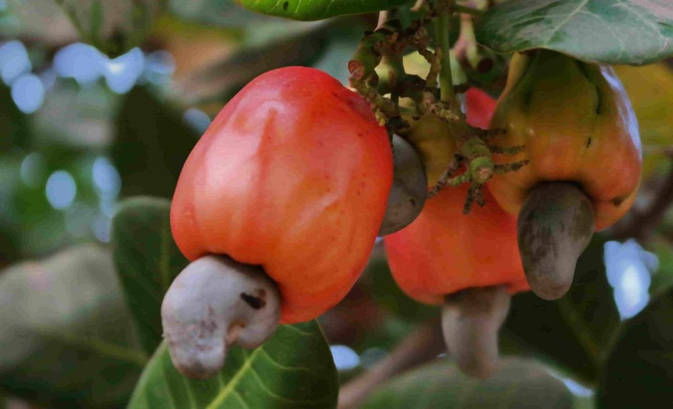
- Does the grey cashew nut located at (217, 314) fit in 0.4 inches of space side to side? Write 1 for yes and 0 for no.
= 0
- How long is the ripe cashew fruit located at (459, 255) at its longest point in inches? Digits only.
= 3.4
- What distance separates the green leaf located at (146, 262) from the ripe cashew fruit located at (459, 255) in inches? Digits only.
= 5.3
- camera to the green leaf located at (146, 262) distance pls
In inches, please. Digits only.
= 18.9
